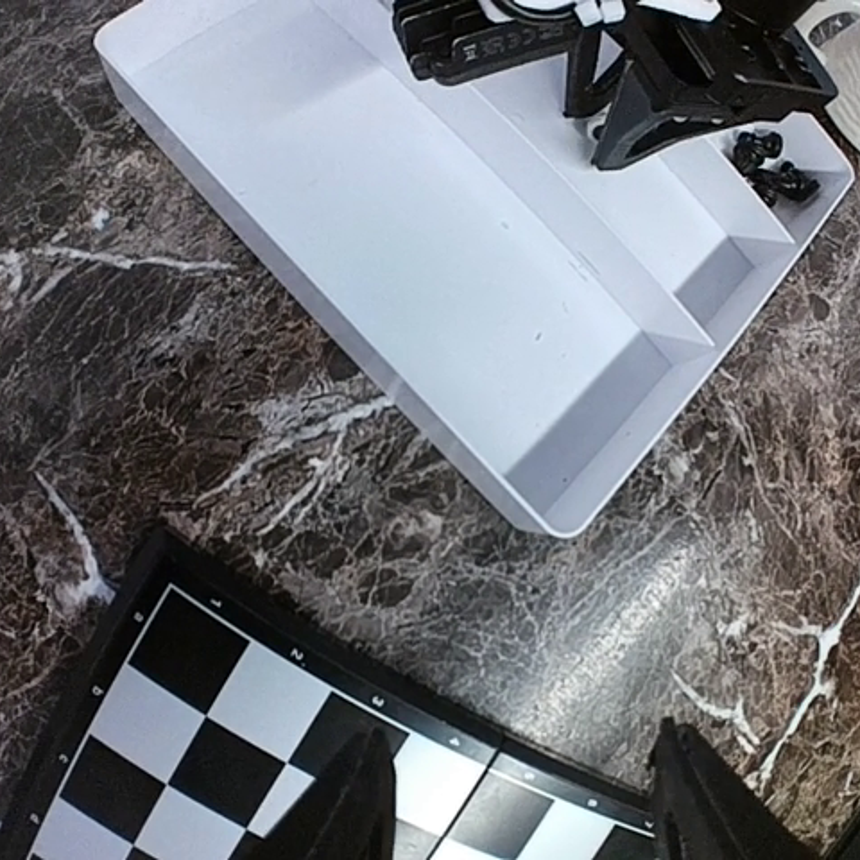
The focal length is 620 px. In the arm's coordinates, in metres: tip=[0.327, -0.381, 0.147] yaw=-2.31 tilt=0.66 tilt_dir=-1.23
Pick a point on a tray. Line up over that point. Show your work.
Tray: pixel (543, 303)
Spot straight below the gripper: (399, 636)
Gap right in the picture ~ 0.056 m
Gap up in the picture ~ 0.128 m
Picture right, in the arm's axes = (cos(yaw), sin(yaw)) = (cos(-2.31), sin(-2.31)) = (-0.674, -0.739)
Picture up, in the arm's axes = (-sin(yaw), cos(yaw)) = (0.739, -0.674)
Move = gap right * picture right + gap up * picture up = 0.056 * (-0.674, -0.739) + 0.128 * (0.739, -0.674) = (0.057, -0.128) m
Goal = tip + move = (0.327, -0.381) + (0.057, -0.128) = (0.384, -0.509) m
Length of the move = sqrt(0.057**2 + (-0.128)**2) = 0.140 m
Lined up already (within 0.02 m)? 0.140 >= 0.02, so no
